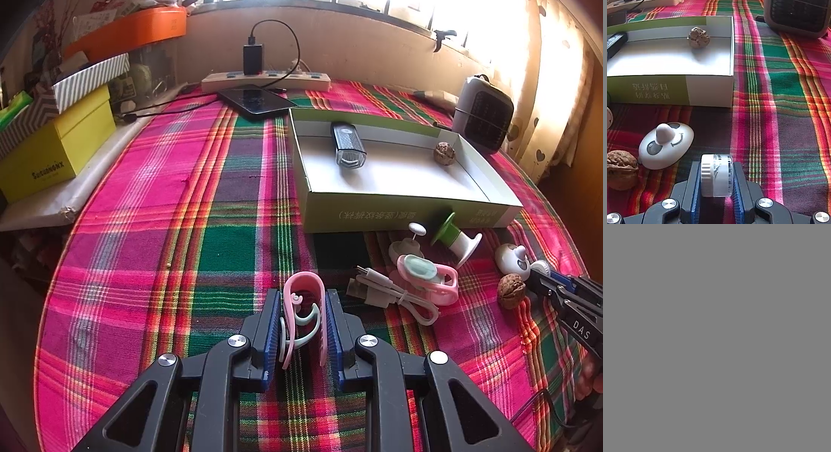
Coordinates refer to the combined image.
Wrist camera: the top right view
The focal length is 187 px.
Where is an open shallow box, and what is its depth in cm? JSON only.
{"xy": [710, 93], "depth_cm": 15.6}
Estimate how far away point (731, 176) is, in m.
0.10
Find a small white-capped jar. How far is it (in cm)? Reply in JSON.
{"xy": [716, 175], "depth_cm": 10.2}
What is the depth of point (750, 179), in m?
0.12
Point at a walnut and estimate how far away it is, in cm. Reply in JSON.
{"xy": [619, 168], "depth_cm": 10.7}
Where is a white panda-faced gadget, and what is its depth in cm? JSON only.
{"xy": [667, 145], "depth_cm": 11.9}
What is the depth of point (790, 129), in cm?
15.1
